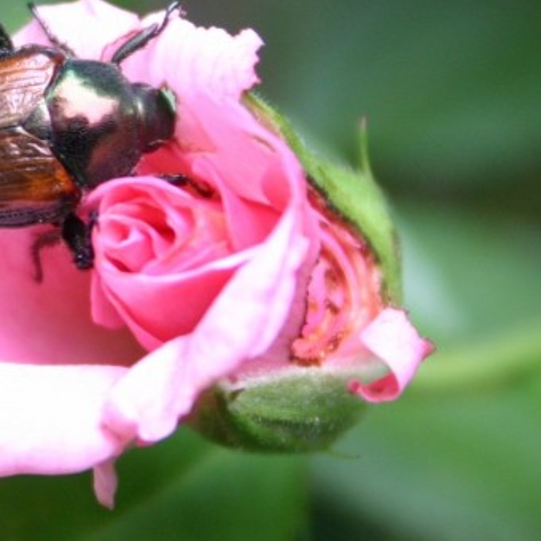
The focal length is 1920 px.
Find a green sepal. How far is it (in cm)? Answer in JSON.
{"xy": [346, 194], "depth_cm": 7.6}
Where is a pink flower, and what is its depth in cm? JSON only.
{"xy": [137, 299], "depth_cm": 7.0}
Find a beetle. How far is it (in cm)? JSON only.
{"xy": [24, 129], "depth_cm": 7.7}
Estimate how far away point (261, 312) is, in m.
0.06
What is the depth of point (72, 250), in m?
0.08
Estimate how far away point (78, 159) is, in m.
0.08
